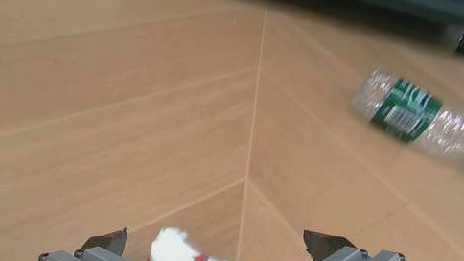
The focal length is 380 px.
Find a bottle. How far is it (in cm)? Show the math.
Position in the image: (401, 107)
Endpoints: (422, 149), (447, 106)
Span in pixels = √((447 - 422)² + (149 - 106)²) = 50 px
Real span ≈ 5.3 cm
Depth = focal length · real span / span in pixels = 380 · 5.3 / 50 = 40.3 cm
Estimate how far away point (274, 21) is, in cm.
58.9
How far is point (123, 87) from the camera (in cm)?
40.9
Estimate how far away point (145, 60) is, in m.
0.450
